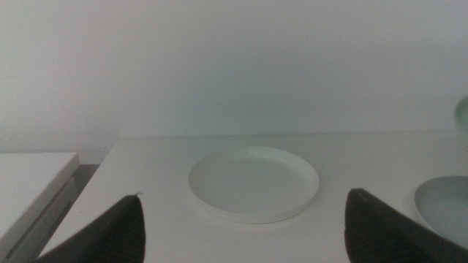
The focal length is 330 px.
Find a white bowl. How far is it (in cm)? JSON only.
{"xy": [254, 181], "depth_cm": 48.4}
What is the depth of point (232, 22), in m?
0.562
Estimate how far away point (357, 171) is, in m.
0.510
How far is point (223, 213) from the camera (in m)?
0.399
